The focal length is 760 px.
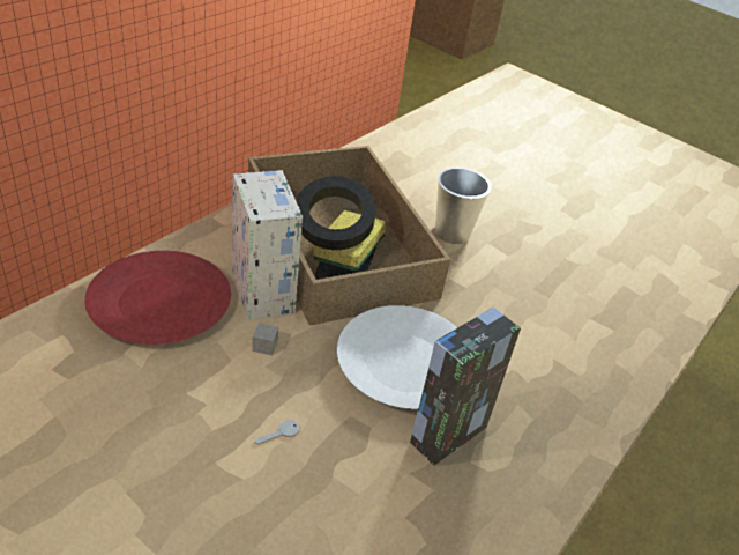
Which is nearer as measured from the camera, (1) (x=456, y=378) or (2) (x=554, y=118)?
(1) (x=456, y=378)

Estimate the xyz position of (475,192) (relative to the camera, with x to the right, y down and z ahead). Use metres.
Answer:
(0.167, -0.134, 1.195)

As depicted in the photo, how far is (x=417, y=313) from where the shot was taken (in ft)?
3.406

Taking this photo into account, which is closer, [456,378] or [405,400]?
[456,378]

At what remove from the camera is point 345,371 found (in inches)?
37.00

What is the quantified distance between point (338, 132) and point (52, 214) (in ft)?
2.502

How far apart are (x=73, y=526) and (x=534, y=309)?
658 mm

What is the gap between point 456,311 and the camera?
1078 millimetres

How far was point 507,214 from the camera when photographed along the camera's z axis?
50.33 inches

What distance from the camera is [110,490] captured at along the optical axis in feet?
2.642

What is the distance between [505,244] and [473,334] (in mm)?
446

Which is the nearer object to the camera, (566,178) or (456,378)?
(456,378)

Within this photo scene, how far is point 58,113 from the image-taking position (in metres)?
1.234

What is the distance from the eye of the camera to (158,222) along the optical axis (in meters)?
1.538

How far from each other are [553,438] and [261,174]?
49.7cm

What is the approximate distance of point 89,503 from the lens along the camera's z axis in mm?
792

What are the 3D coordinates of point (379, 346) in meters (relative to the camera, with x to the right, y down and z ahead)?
(0.013, 0.091, 1.002)
